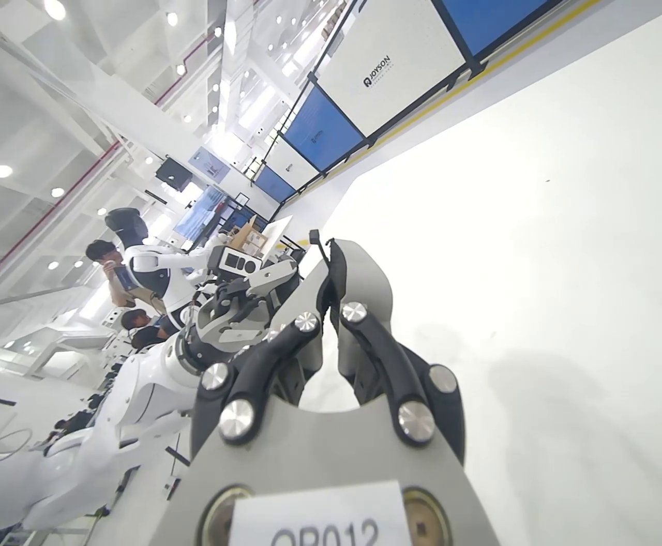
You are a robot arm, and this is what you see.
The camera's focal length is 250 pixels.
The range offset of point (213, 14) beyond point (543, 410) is 427.0cm.
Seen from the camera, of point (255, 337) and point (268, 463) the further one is point (255, 337).
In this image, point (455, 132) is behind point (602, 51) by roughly 16.3cm.
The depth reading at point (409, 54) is 203.0cm.
